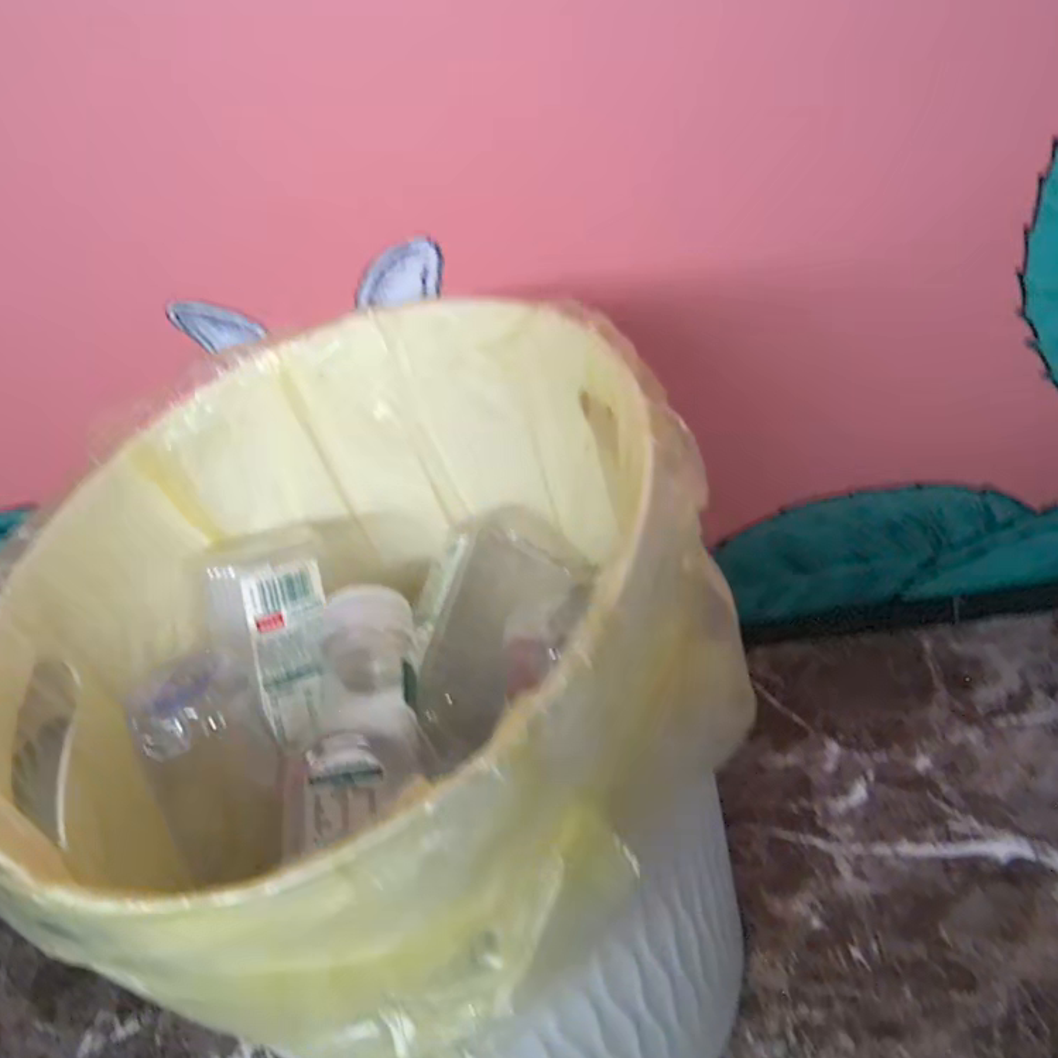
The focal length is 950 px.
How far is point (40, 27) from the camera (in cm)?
46.2
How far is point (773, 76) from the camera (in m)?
0.417
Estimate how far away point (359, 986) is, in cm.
26.2
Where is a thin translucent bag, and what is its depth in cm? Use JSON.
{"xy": [407, 420], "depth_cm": 43.6}
